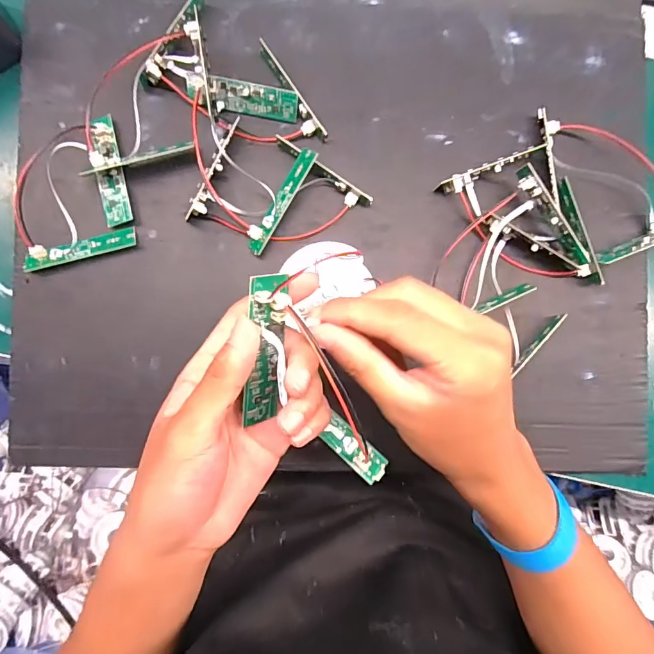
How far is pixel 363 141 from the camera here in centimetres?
32.9

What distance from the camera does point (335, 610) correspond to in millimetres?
266

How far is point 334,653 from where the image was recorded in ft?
0.789

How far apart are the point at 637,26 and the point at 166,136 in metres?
0.378

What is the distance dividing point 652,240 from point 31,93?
473 millimetres

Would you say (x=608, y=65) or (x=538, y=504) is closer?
(x=538, y=504)

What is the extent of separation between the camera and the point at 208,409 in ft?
0.631

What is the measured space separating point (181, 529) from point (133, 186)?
0.247 meters

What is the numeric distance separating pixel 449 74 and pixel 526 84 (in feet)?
0.202

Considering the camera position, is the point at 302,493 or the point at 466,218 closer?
the point at 466,218

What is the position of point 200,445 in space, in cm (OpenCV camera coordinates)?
(-5.7, 5.3, 19.0)

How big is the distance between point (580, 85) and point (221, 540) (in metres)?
0.409

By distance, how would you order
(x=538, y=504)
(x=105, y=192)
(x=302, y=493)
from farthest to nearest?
(x=302, y=493), (x=105, y=192), (x=538, y=504)

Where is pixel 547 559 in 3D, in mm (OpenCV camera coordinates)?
(125, 132, 241)

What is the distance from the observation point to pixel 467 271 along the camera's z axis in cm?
32.5

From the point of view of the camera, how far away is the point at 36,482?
74.0cm

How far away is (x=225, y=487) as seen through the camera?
226 millimetres

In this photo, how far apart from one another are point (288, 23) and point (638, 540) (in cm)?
97.2

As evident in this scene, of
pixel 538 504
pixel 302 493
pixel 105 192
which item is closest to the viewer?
pixel 538 504

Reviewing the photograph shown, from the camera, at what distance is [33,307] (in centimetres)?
31.9

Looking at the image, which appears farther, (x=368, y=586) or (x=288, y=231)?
(x=288, y=231)

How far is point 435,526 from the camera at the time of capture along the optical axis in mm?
370

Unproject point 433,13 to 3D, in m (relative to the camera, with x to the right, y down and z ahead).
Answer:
(0.083, -0.245, 0.332)
